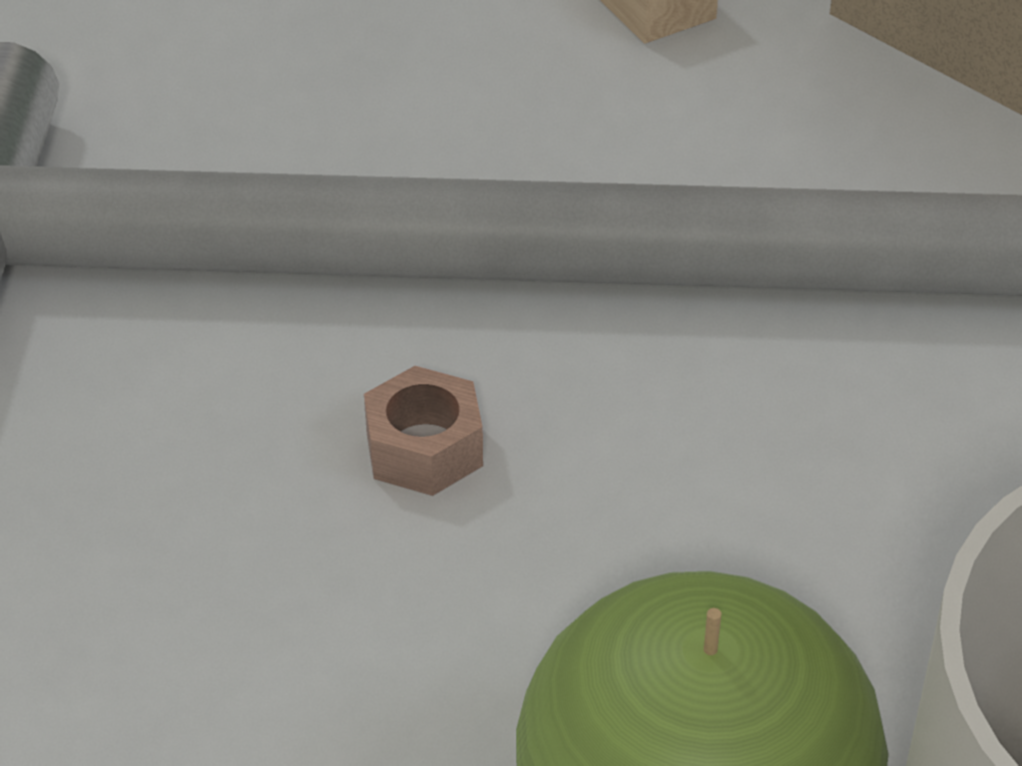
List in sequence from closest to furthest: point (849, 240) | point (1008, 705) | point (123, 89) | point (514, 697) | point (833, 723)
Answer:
point (833, 723)
point (1008, 705)
point (514, 697)
point (849, 240)
point (123, 89)

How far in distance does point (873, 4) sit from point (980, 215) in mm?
110

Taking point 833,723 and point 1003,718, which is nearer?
point 833,723

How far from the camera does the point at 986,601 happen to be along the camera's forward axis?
37.5 cm

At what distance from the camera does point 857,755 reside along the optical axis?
0.388 meters

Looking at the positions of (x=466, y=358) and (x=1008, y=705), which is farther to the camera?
(x=466, y=358)

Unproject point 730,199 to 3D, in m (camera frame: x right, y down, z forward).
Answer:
(0.054, -0.045, 0.534)

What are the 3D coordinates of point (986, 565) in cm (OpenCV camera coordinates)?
(7.9, 3.0, 36.4)

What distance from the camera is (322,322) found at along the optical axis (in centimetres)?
54.0

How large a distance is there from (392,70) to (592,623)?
25.5 centimetres

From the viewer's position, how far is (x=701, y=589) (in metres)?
0.400

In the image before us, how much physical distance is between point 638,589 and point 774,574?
0.281 ft

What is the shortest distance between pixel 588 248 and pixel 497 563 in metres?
0.090

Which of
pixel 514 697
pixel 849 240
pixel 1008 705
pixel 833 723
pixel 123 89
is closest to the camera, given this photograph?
pixel 833 723

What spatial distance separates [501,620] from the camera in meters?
0.474

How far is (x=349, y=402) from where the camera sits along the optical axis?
0.521m

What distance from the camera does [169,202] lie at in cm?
53.6

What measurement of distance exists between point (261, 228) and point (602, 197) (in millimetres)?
84

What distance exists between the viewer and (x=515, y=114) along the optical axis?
1.966 ft

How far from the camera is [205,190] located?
0.537 metres

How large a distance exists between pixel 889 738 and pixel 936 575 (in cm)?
4.6

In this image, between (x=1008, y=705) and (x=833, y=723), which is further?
(x=1008, y=705)

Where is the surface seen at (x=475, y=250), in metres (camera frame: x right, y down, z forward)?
(-0.009, -0.032, 0.534)
